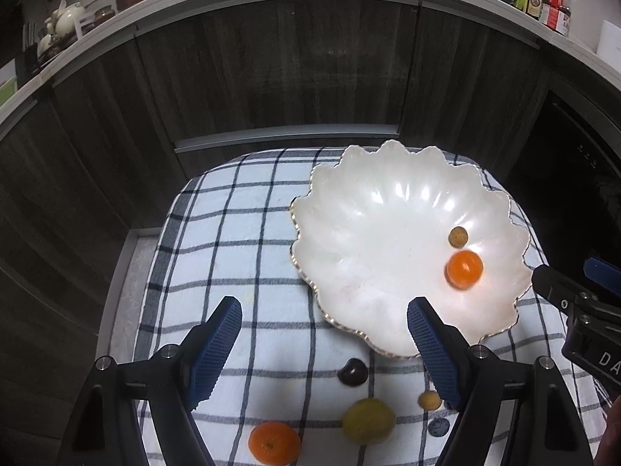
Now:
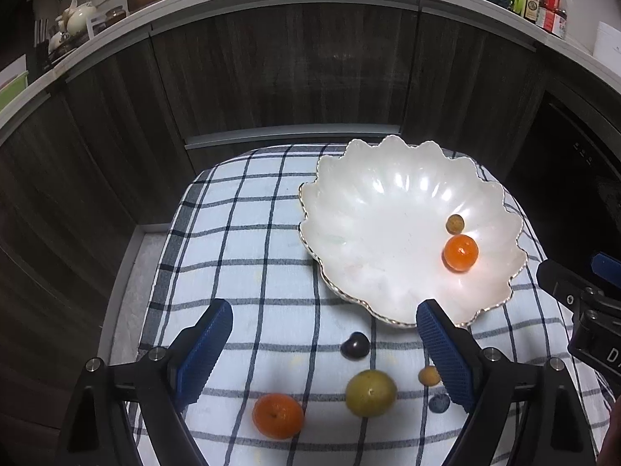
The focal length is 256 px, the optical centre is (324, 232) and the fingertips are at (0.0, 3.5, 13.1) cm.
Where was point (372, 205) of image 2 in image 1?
[370, 217]
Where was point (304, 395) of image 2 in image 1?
[300, 422]
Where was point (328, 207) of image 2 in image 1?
[323, 220]
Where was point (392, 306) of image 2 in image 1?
[391, 330]
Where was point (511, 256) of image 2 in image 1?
[517, 275]
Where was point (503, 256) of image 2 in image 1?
[509, 274]
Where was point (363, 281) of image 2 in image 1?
[360, 304]
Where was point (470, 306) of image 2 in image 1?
[474, 328]
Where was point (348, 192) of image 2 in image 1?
[345, 203]
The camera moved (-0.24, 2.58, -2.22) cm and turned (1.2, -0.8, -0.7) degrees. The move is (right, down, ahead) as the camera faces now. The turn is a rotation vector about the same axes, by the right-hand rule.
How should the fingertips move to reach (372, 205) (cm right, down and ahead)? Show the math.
Match in image 1: (370, 217)
Lens distortion: small
Corrected for the turn = (370, 217) rotated by (-1.2, 0.8, 0.7) degrees = (374, 223)
Disparity in y = 223 - 205 = 18 px
Pixels from centre = 223 - 232 = -9 px
Depth = (focal length * move down - pixels from centre * move ahead) / disparity = (256 * 2.58 - (-9) * (-2.22)) / 18 = (660.48 - 19.98) / 18 = 640.5 / 18 = 35.6 cm
Right of the camera = (x - centre x) * depth / focal length = (372 - 324) * 35.6 / 256 = 6.7 cm
Down from the camera = (y - centre y) * depth / focal length = (205 - 232) * 35.6 / 256 = -3.8 cm
From the fingertips = (right, down, depth) - fingertips = (6.7, -3.8, 35.6) - (0.0, 3.5, 13.1) = (6.7, -7.3, 22.5) cm
Is that point where the fingertips would close? no
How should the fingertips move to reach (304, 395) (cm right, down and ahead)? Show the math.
Match in image 1: (300, 422)
Lens distortion: too large to triangulate
Estimated depth ~ 21.6 cm
Right of the camera ~ -2.0 cm
Down from the camera ~ 16.1 cm
From the fingertips = (right, down, depth) - fingertips = (-2.0, 16.1, 21.6) - (0.0, 3.5, 13.1) = (-2.0, 12.6, 8.5) cm
Is that point where the fingertips would close? no
